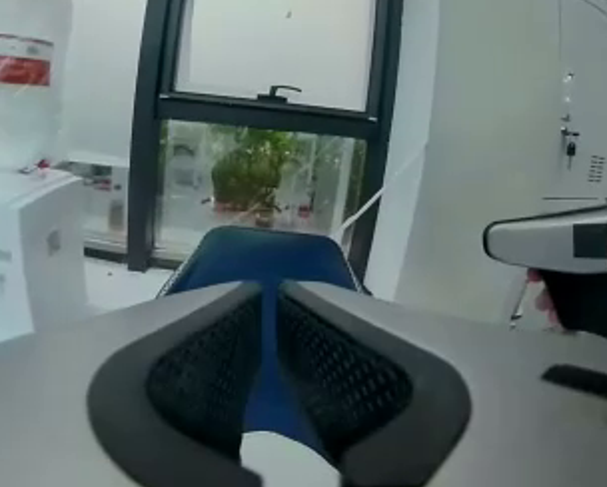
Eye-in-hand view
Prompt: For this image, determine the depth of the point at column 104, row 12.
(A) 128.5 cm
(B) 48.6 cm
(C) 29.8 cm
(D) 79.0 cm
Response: D

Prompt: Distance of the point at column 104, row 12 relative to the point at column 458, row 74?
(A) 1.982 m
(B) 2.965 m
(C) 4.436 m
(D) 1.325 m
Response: D

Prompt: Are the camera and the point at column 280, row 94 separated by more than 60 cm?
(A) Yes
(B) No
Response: A

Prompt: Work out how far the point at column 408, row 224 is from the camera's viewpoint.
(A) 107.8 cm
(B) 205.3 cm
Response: A

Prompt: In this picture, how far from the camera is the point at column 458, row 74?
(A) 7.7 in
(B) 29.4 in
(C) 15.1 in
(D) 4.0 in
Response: B

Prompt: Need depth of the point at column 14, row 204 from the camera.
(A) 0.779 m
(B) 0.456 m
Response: B

